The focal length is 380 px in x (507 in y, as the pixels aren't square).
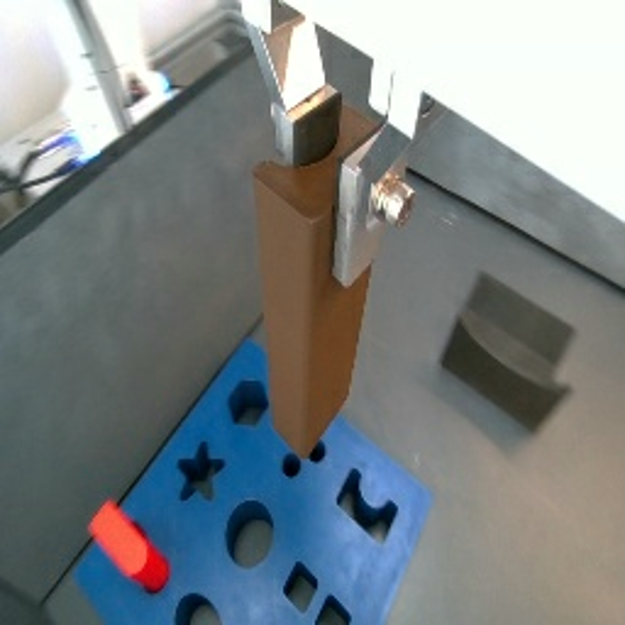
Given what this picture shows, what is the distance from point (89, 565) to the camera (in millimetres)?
329

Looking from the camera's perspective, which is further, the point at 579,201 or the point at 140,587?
the point at 579,201

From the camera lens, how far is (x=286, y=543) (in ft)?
1.10

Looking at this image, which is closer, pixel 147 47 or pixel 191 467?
pixel 191 467

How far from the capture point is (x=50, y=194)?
14.60 inches

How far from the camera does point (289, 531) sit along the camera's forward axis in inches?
13.39

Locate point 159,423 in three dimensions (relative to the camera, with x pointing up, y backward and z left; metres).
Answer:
(-0.091, -0.424, 0.162)

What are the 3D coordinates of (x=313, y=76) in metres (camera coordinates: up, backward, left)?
(0.061, -0.129, -0.003)

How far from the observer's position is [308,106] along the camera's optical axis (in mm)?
130

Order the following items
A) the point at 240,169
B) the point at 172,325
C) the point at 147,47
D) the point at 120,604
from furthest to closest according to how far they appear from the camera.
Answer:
the point at 147,47, the point at 240,169, the point at 172,325, the point at 120,604

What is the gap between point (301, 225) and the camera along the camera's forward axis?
129 mm

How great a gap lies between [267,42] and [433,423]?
392mm

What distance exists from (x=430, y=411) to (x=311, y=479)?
167 millimetres

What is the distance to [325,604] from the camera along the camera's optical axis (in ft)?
1.10

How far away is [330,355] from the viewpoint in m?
0.19

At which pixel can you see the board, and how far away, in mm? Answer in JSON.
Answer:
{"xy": [391, 526], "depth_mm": 374}

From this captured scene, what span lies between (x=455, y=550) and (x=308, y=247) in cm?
34.4

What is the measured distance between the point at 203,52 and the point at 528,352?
93.7 centimetres
